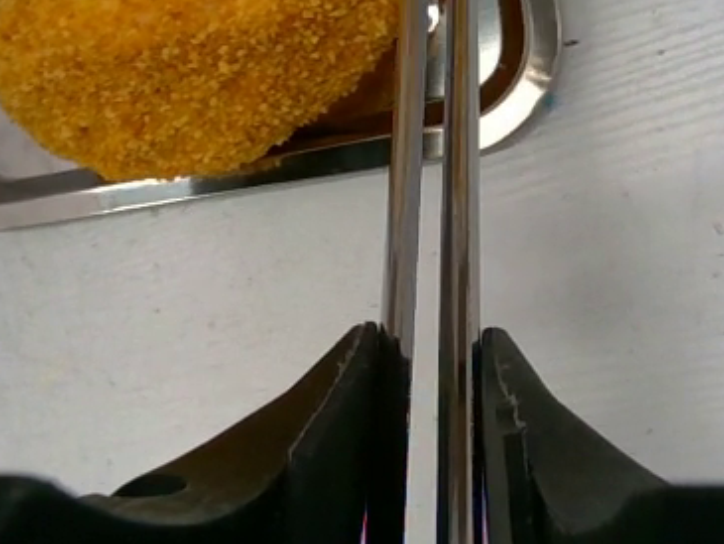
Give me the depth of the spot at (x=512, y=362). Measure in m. roughly 0.121 m
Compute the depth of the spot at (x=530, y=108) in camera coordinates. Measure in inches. roughly 9.3 in
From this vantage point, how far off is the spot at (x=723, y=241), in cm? roughly 22.8 cm
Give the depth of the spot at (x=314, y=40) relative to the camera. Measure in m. roughly 0.227 m
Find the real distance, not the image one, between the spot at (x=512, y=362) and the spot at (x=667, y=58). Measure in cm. roughly 14.9 cm
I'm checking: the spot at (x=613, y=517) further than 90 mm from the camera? no
